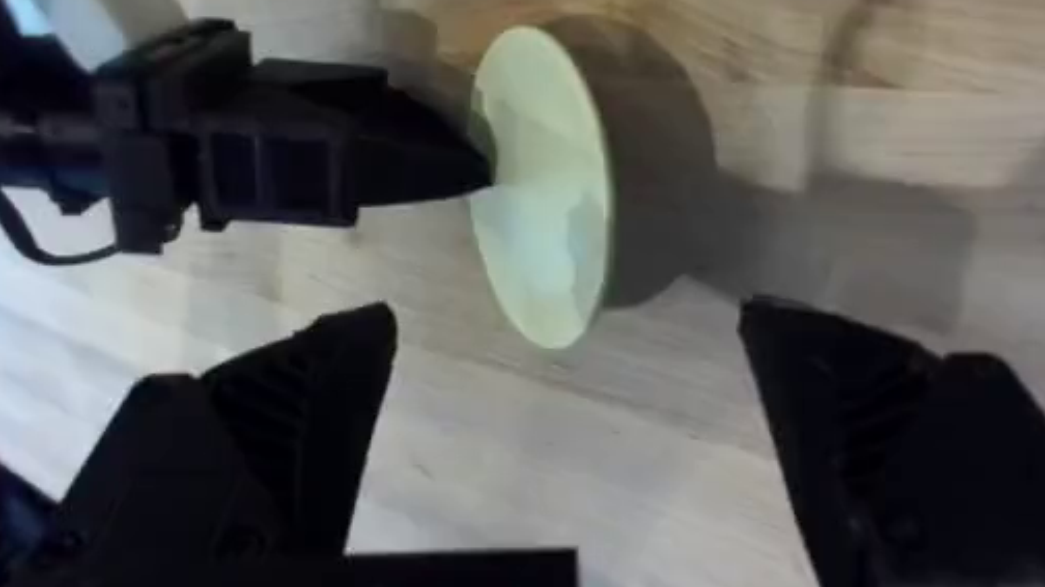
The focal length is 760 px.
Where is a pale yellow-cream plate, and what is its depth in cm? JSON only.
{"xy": [542, 218], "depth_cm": 27.8}
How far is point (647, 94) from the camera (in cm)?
26.8
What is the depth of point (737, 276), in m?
0.268
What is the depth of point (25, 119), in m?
0.265
